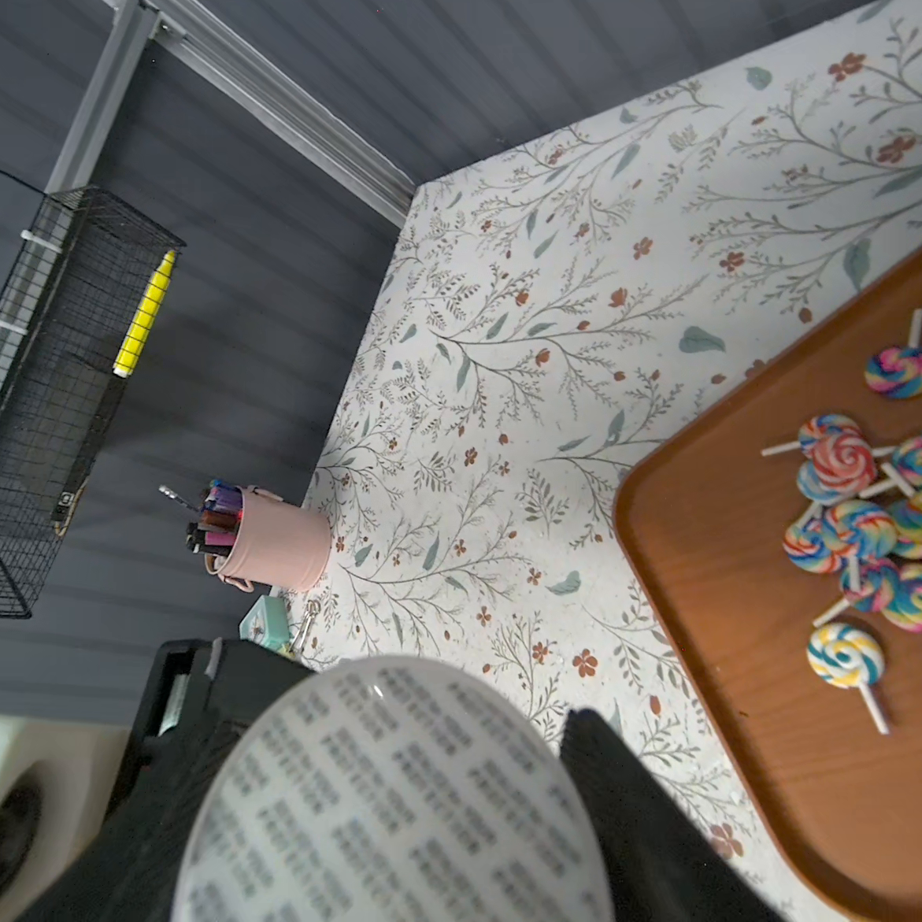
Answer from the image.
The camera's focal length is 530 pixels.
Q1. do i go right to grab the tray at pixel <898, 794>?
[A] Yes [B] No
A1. [A]

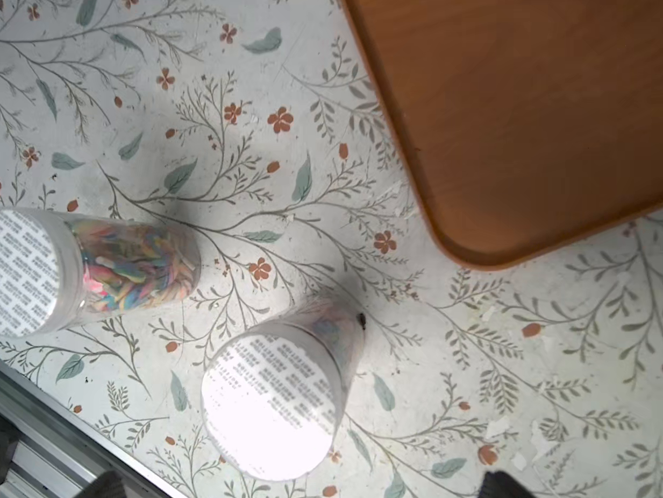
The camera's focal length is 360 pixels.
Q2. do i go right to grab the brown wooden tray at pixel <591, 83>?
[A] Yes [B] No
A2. [A]

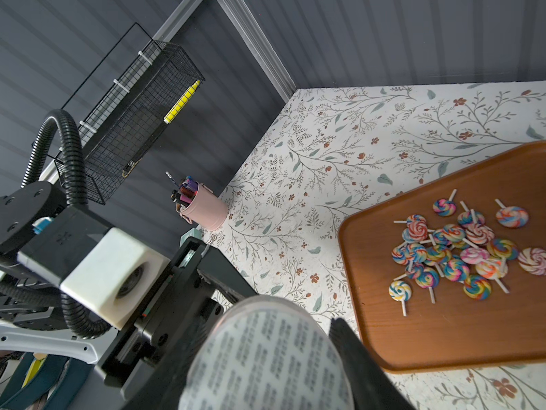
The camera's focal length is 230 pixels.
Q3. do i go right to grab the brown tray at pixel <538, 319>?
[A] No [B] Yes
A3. [B]

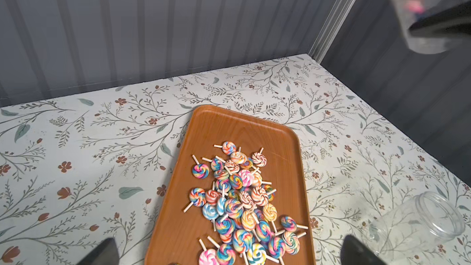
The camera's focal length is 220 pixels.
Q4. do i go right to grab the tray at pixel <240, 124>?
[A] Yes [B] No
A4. [A]

